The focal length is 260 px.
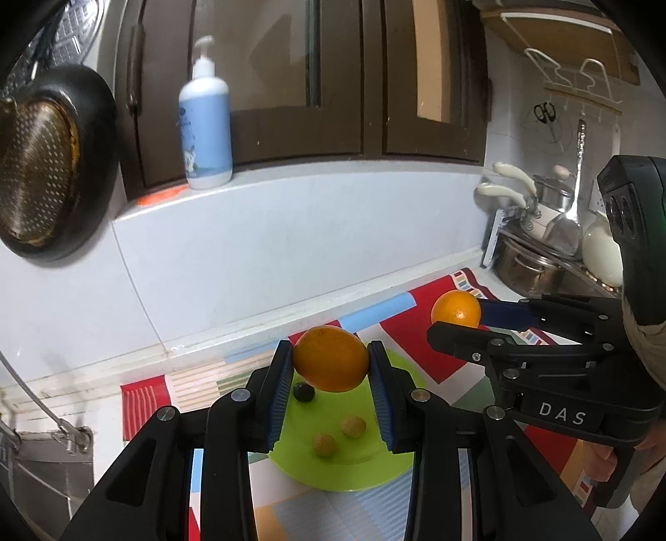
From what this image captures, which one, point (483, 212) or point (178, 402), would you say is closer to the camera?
point (178, 402)

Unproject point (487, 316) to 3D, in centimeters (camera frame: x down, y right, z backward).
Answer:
(2.2, 10.3, -14.4)

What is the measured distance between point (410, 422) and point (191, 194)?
11.33 inches

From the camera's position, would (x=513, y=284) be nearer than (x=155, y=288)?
No

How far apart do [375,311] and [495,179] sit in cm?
42.7

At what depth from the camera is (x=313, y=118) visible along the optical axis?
1.038 feet

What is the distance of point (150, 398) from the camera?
0.27m

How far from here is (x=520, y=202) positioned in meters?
0.42

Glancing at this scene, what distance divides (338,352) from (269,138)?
31.6cm

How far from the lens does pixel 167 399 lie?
28.0cm

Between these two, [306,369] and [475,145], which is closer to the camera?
[306,369]

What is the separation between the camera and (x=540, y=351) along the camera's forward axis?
7.8 cm

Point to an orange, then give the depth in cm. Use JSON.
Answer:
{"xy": [331, 359], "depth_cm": 10.2}

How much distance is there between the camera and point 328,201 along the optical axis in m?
0.32

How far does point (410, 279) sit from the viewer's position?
468 mm

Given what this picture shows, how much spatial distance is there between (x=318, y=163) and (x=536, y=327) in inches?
13.25

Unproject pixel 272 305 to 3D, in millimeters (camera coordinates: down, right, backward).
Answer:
(34, -83, -365)

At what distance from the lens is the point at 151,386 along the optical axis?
28.3cm
